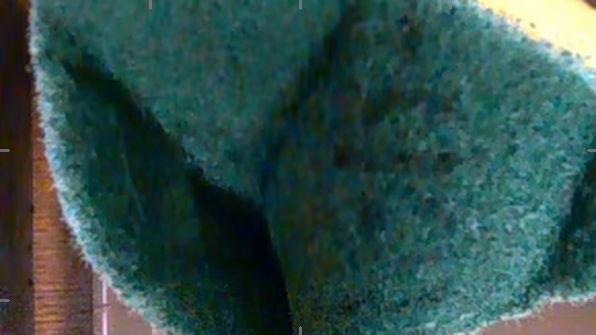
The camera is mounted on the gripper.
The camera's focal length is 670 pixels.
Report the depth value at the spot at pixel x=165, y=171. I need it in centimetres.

Looks like 7.5cm.

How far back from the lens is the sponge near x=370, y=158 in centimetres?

Its depth is about 6.6cm.

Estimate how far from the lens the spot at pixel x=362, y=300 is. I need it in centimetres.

About 7.0cm.

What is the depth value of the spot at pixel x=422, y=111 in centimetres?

I'd estimate 6.3cm.

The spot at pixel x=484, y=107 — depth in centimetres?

6.2cm, roughly.

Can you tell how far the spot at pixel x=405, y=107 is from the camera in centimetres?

Roughly 6.3cm from the viewpoint.

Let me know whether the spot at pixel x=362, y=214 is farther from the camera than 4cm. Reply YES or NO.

YES

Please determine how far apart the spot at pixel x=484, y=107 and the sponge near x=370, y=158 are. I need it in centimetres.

Estimated: 1.2cm.

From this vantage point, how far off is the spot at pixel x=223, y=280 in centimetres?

It's about 7.7cm away.

